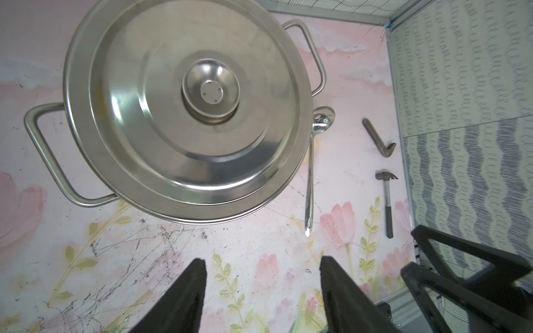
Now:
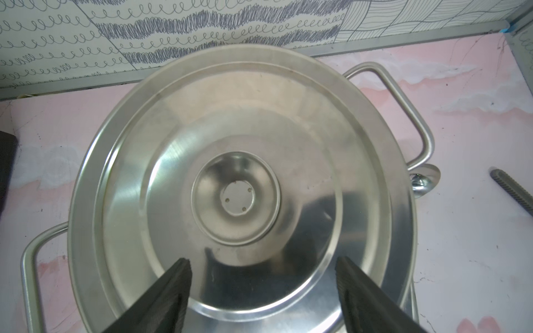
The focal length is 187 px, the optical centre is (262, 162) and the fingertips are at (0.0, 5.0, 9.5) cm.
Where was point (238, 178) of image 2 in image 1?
[212, 80]
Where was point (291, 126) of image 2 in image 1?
[247, 52]
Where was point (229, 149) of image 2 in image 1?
[207, 58]
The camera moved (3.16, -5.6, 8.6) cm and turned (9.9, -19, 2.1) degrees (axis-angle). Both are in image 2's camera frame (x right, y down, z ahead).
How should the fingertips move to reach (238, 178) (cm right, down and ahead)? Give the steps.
Match in image 1: (212, 80)
Lens distortion: small, but non-square pixels can throw off triangulation
Depth ≈ 13.4 cm
Right of the camera = (x − centre x) × depth ÷ focal length = (238 − 262) × 13.4 ÷ 187 = -1.7 cm
Down from the camera = (y − centre y) × depth ÷ focal length = (178 − 162) × 13.4 ÷ 187 = 1.1 cm
Offset = (right, down, depth) − fingertips = (-1.7, 1.1, 13.4) − (0.0, 5.0, 9.5) = (-1.7, -3.9, 3.9) cm
Is that point where the fingertips would close? no
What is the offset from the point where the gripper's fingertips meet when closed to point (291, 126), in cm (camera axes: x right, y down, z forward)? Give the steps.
Match in image 1: (247, 52)
Lens distortion: small, but non-square pixels can throw off triangulation
Depth ≈ 14.4 cm
Right of the camera ≈ 2.2 cm
Down from the camera ≈ -2.6 cm
Offset = (right, down, depth) − fingertips = (2.2, -2.6, 14.4) − (0.0, 5.0, 9.5) = (2.2, -7.6, 4.9) cm
Is that point where the fingertips would close? no
